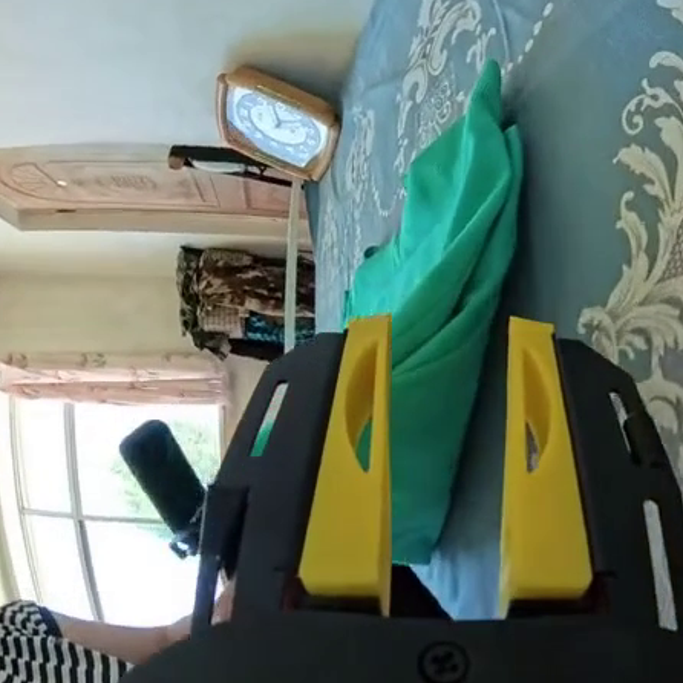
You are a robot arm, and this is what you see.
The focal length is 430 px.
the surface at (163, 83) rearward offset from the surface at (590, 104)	83.4 centimeters
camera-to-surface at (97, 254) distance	267.3 centimeters
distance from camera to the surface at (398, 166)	50.8 centimeters
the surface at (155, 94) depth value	104.8 centimeters
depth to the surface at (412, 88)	45.1 centimeters
